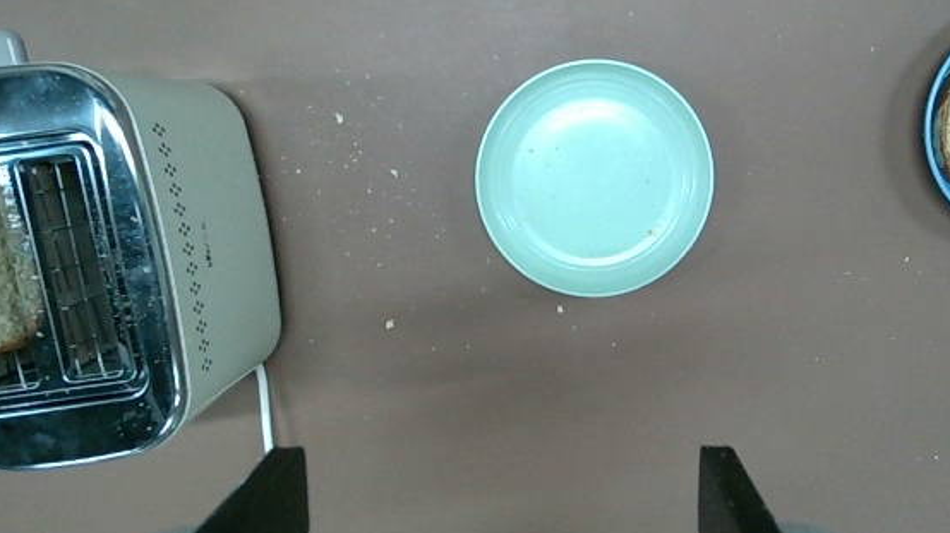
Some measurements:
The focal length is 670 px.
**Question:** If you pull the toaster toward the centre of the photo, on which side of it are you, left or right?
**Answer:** right

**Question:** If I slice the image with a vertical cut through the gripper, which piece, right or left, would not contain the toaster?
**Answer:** right

